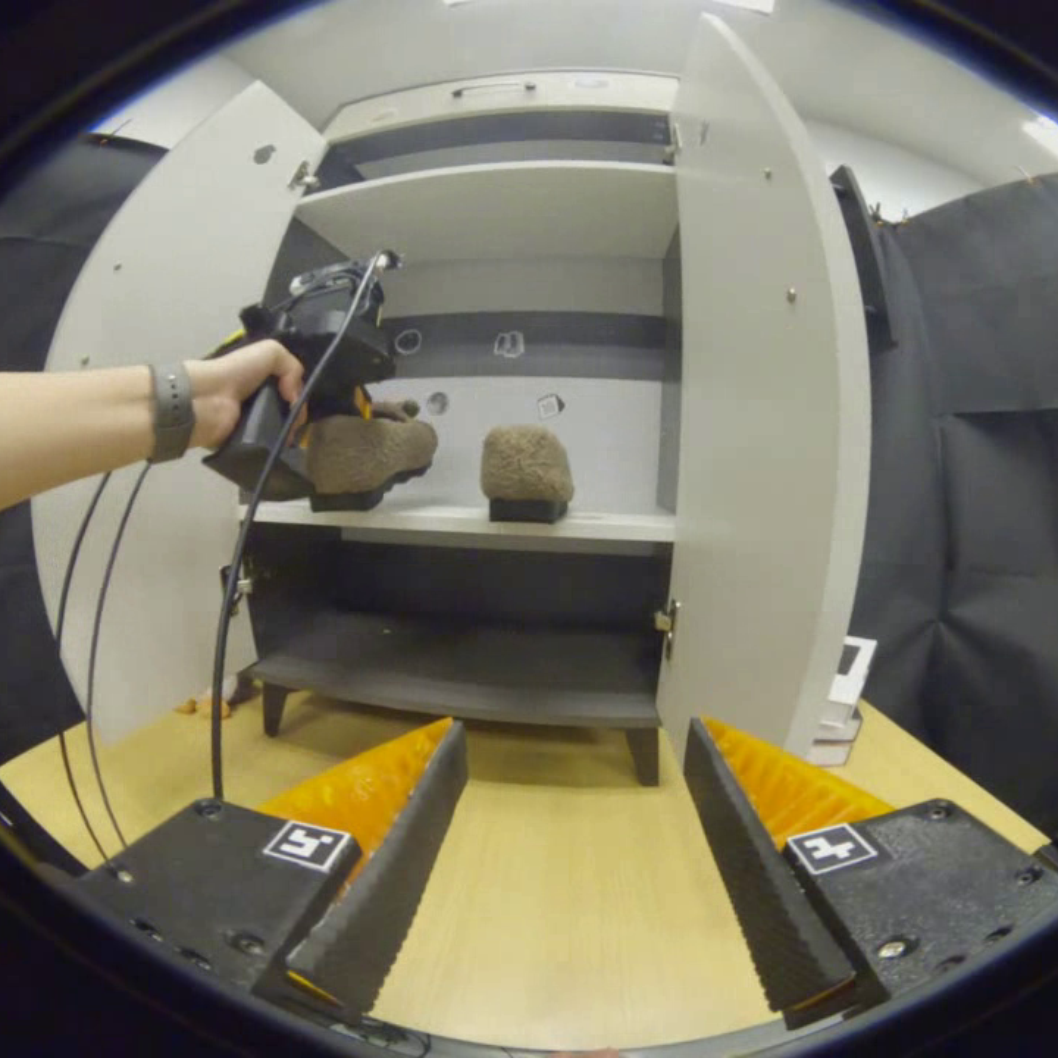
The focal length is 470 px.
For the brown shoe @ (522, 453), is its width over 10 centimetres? no
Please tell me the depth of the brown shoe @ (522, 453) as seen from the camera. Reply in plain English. The depth is 35.8 centimetres.
